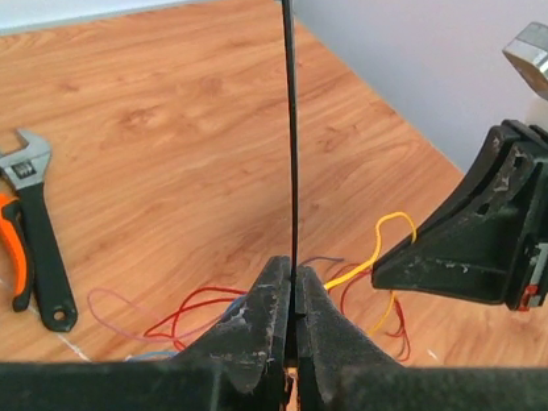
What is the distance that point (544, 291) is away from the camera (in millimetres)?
296

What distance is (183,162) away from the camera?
1.717 ft

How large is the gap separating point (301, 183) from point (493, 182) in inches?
11.65

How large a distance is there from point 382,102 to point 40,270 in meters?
0.528

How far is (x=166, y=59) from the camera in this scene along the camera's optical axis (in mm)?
613

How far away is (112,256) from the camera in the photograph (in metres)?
0.430

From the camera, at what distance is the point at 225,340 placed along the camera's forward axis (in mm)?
89

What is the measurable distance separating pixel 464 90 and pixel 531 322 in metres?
0.345

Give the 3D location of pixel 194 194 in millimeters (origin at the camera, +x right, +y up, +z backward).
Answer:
(-77, 11, -504)

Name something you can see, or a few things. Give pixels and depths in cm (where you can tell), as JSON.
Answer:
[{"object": "black-handled adjustable wrench", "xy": [34, 233], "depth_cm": 40.5}, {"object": "zip tie", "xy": [291, 87]}]

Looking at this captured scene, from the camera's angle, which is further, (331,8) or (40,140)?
(331,8)

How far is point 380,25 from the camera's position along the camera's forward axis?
0.788 meters

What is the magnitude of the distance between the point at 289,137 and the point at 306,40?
230 millimetres

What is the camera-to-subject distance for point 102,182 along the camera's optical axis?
47.1 centimetres

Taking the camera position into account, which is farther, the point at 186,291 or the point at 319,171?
the point at 319,171

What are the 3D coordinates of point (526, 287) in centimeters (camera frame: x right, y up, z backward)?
(14.8, -4.8, -29.5)

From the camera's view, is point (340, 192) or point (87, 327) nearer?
point (87, 327)

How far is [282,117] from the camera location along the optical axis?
2.074ft
